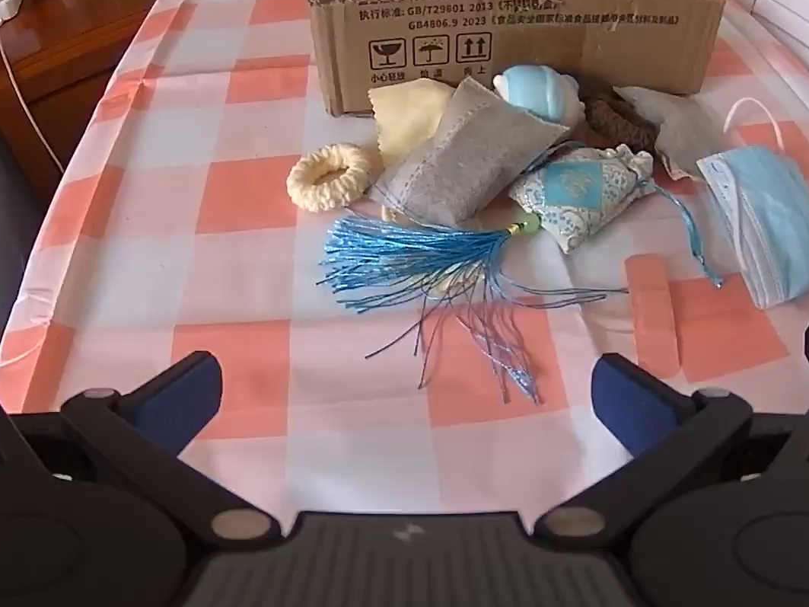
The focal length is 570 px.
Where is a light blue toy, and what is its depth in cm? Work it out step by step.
Position in the image: (539, 92)
Edges: (501, 73), (584, 110)
Span in the image = √((584 - 501)² + (110 - 73)²) = 91 px
Real span ≈ 5.0 cm
Depth = focal length · real span / span in the image = 570 · 5.0 / 91 = 31.3 cm
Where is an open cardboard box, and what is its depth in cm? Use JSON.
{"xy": [513, 46], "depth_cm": 31.0}
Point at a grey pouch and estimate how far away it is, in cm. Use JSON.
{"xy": [466, 159], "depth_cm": 26.7}
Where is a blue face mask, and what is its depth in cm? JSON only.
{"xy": [772, 221], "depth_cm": 23.7}
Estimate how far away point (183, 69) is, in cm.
38.4
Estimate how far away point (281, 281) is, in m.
0.261
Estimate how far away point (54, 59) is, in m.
0.560
